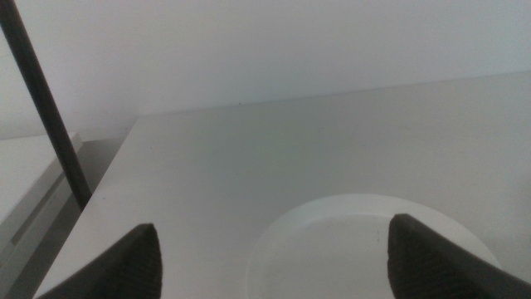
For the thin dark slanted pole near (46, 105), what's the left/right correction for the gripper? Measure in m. Left by 0.236 meters.
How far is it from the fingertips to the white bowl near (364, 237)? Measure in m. ~0.237 meters.
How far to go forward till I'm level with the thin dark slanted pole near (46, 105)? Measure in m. ~0.293 meters.
